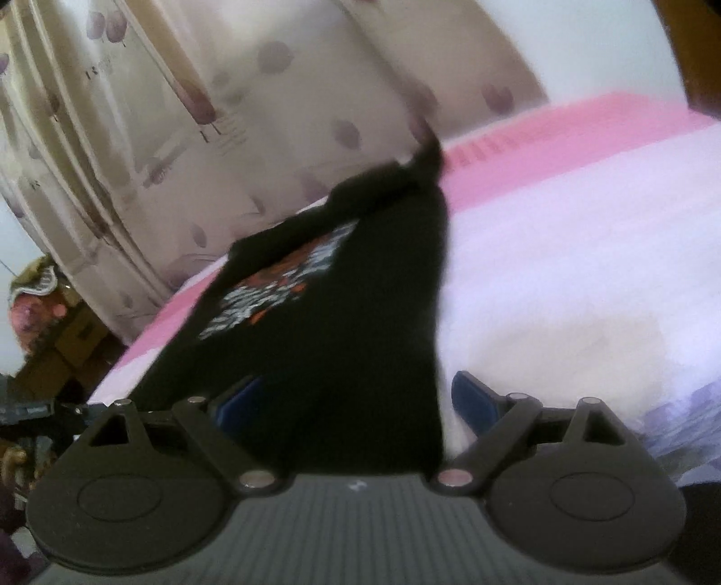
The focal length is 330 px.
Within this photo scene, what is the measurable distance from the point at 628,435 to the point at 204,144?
35.15 inches

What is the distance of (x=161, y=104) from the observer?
643 millimetres

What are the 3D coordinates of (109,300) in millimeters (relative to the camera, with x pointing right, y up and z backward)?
(-969, 0, -1059)

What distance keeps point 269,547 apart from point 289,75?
2.471ft

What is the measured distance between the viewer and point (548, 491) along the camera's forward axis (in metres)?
0.048

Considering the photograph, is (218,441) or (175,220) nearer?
(218,441)

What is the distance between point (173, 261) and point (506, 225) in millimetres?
969

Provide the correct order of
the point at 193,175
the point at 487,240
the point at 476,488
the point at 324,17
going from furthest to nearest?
the point at 193,175
the point at 324,17
the point at 487,240
the point at 476,488

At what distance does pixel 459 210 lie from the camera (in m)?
0.318

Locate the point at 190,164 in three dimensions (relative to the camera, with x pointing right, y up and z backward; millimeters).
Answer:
(-433, 354, -746)

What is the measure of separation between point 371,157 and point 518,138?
0.348 metres

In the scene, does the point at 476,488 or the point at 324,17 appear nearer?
the point at 476,488

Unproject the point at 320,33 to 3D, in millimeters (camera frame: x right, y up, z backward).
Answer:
(-73, 534, -511)

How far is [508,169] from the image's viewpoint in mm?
337

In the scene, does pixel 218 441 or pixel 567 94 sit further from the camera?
pixel 567 94

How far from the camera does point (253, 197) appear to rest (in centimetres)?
76.2

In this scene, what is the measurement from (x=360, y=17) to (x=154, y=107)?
0.571 m

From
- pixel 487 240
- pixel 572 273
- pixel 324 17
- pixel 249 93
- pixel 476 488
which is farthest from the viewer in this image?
pixel 249 93

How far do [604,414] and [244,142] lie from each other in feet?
2.624

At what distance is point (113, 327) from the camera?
106.2 cm

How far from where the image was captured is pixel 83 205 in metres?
0.788

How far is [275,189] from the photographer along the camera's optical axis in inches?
29.55

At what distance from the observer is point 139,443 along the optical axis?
6.0 cm
